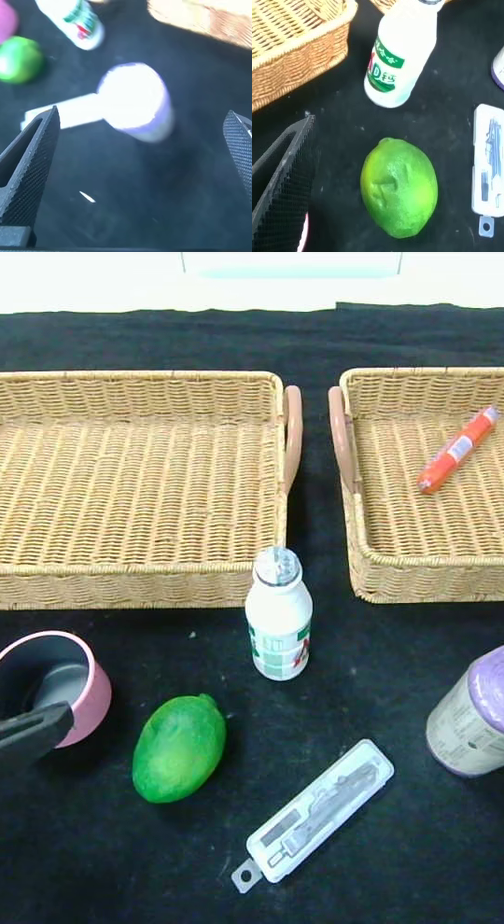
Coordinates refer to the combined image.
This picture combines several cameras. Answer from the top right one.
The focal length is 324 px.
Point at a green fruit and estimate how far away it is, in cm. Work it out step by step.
Location: (398, 187)
Opposite edges: (365, 158), (431, 215)
Apparent size = sqrt((431 - 365)^2 + (215 - 158)^2) = 87 px
Real size ≈ 7.2 cm
Depth = focal length * real size / apparent size = 324 * 7.2 / 87 = 26.8 cm
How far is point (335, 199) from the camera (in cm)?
29.3
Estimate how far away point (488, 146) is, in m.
0.357
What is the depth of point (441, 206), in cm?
31.9
